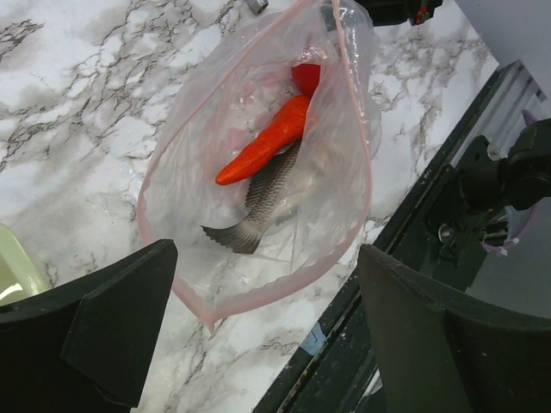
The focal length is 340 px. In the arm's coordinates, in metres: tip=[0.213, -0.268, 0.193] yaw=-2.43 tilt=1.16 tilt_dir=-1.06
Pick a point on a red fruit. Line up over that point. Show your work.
Red fruit: pixel (305, 73)
Spot straight below the gripper: (190, 274)
Error right in the picture ≈ 0.094 m
Error up in the picture ≈ 0.202 m
Picture right, in the arm's axes = (cos(yaw), sin(yaw)) = (cos(-2.43), sin(-2.43)) = (-0.757, -0.653)
Picture up, in the arm's axes = (-sin(yaw), cos(yaw)) = (0.653, -0.757)
Move = error right × picture right + error up × picture up = 0.094 × (-0.757, -0.653) + 0.202 × (0.653, -0.757) = (0.061, -0.214) m
Goal = tip + move = (0.213, -0.268) + (0.061, -0.214) = (0.274, -0.482) m
Distance to move = √(0.061² + (-0.214)²) = 0.223 m
Lined up already (within 0.02 m)? 0.223 ≥ 0.02, so no
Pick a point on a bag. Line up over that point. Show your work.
Bag: pixel (232, 95)
Spot straight below the gripper: (190, 274)
Error right in the picture ≈ 0.031 m
Error up in the picture ≈ 0.186 m
Picture right, in the arm's axes = (cos(yaw), sin(yaw)) = (cos(-2.43), sin(-2.43)) = (-0.757, -0.653)
Picture up, in the arm's axes = (-sin(yaw), cos(yaw)) = (0.653, -0.757)
Move = error right × picture right + error up × picture up = 0.031 × (-0.757, -0.653) + 0.186 × (0.653, -0.757) = (0.098, -0.161) m
Goal = tip + move = (0.213, -0.268) + (0.098, -0.161) = (0.311, -0.429) m
Distance to move = √(0.098² + (-0.161)²) = 0.188 m
Lined up already (within 0.02 m)? 0.188 ≥ 0.02, so no
